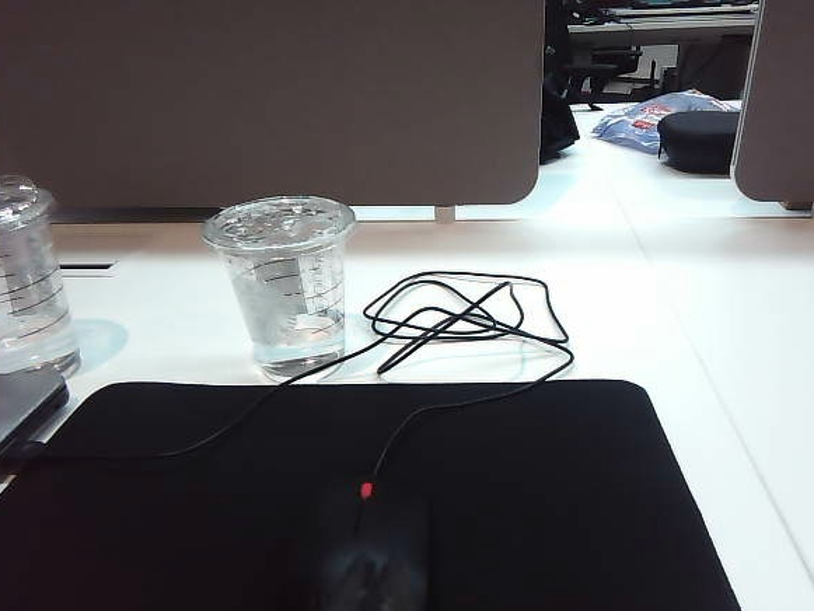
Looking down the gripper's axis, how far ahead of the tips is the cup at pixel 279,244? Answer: Still 28.0 cm.
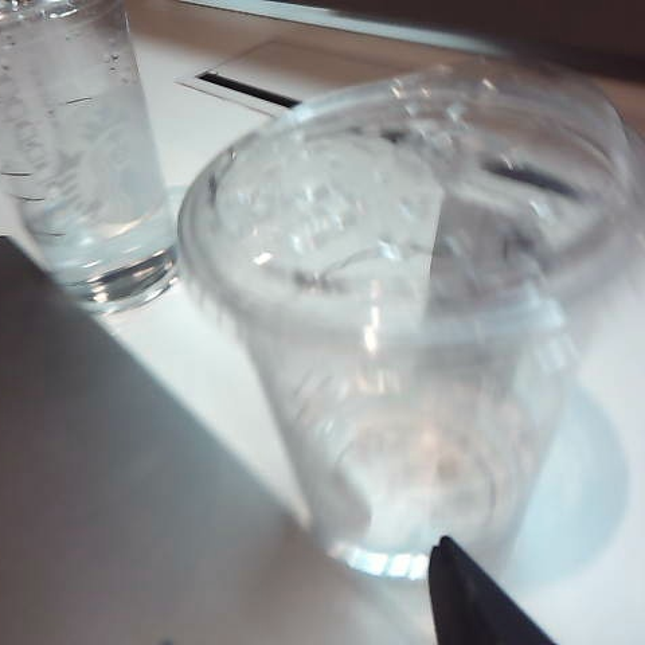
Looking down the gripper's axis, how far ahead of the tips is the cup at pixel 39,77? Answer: Still 18.1 cm.
